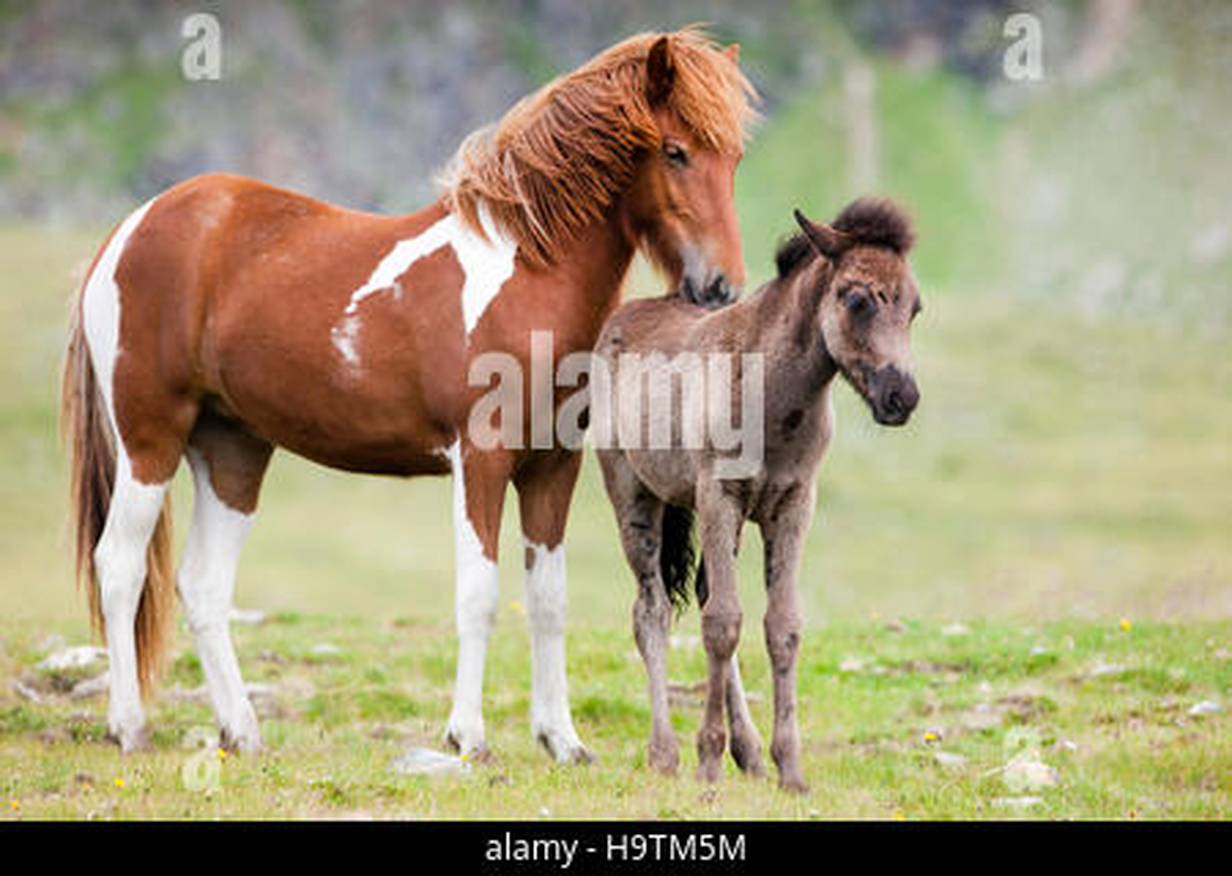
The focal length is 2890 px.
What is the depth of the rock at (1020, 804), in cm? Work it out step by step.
Endpoints: (990, 803), (1043, 804)
Physical size ≈ 28.5 cm
Size in the image = √((1043 - 990)² + (804 - 803)²) = 53 px
Depth = focal length · physical size / size in the image = 2890 · 28.5 / 53 = 1554.1 cm
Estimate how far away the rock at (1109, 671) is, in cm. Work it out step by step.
Endpoints: (1087, 673), (1125, 666)
Physical size ≈ 29.8 cm
Size in the image = √((1125 - 1087)² + (673 - 666)²) = 39 px
Depth = focal length · physical size / size in the image = 2890 · 29.8 / 39 = 2208.3 cm
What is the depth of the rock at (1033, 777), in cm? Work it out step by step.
Endpoints: (1001, 775), (1058, 775)
Physical size ≈ 33.0 cm
Size in the image = 1058 - 1001 = 57 px
Depth = focal length · physical size / size in the image = 2890 · 33.0 / 57 = 1673.2 cm
